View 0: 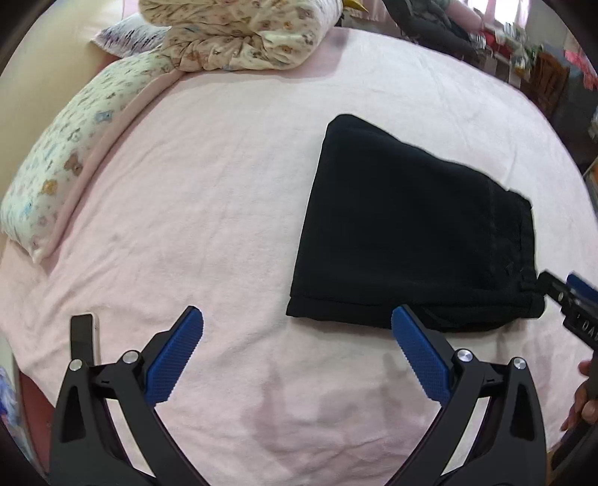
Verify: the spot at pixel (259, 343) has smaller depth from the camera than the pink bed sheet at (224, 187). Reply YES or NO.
YES.
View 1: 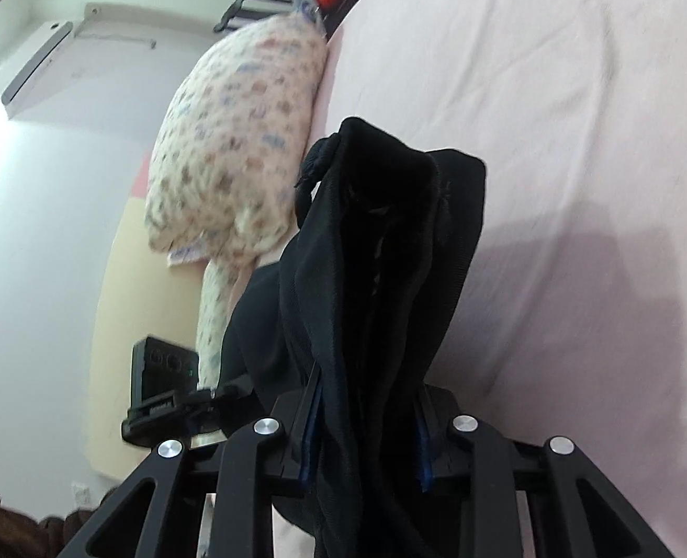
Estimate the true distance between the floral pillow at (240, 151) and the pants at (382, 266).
Around 543 mm.
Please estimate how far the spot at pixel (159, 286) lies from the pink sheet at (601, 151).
Around 1353 mm.
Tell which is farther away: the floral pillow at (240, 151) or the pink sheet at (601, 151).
The floral pillow.
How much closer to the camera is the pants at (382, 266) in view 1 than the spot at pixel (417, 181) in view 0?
122 mm.
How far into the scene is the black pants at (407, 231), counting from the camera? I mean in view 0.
Around 218 mm.
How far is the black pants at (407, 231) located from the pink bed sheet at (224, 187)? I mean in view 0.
Around 231 mm.
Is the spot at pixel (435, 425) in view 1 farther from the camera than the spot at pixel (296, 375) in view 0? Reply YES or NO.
NO.
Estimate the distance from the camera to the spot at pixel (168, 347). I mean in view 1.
Around 335 mm.
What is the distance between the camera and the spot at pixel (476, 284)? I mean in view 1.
Around 199 mm.
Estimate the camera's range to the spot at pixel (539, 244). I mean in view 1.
Around 159 mm.
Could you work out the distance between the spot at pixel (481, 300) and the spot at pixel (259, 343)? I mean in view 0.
Around 238 mm.
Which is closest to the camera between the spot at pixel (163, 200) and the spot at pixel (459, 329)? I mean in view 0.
The spot at pixel (459, 329).
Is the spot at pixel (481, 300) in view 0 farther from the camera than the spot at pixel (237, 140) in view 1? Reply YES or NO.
NO.
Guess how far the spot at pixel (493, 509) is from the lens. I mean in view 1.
Around 47 mm.
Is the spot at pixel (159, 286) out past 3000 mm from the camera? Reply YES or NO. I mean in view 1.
NO.
